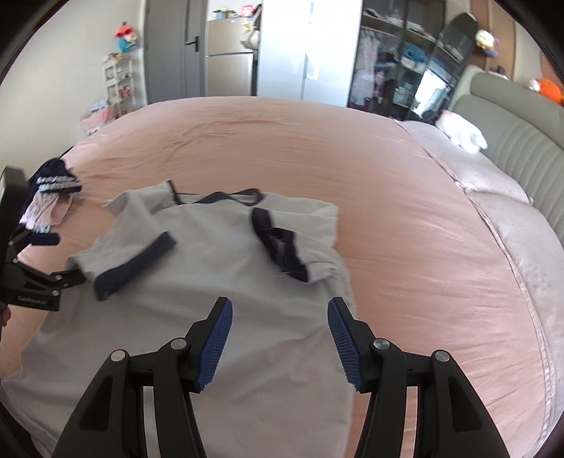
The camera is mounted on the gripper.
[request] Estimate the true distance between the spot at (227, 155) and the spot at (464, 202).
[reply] around 23.8 inches
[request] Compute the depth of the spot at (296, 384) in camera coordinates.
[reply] around 5.9 inches
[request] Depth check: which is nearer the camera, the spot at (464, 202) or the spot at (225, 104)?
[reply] the spot at (464, 202)
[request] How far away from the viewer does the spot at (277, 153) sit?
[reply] around 17.6 inches
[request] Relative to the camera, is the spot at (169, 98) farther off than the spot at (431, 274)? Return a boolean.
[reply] true
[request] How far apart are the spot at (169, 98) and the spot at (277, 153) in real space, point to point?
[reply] around 105.1 inches
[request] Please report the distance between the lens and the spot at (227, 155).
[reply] around 16.9 inches
